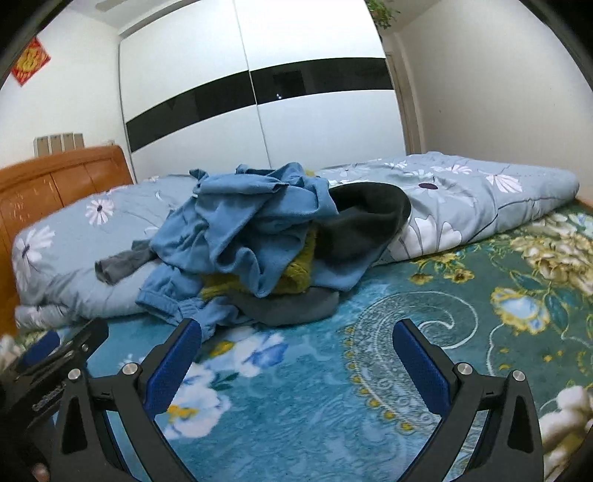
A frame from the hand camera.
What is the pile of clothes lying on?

A bed with a floral cover.

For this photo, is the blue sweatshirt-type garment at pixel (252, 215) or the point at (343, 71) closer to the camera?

blue sweatshirt-type garment at pixel (252, 215)

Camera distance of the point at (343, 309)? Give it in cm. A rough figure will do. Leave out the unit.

25

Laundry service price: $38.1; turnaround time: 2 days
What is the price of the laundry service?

$38.1

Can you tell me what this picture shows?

A gripper with blue pads is held over a bed with a floral cover, where a heap of crumpled clothes lies in front of grey-blue bedding with a daisy pattern.

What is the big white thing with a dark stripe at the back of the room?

It looks like a large white wardrobe with a glossy black band across it.

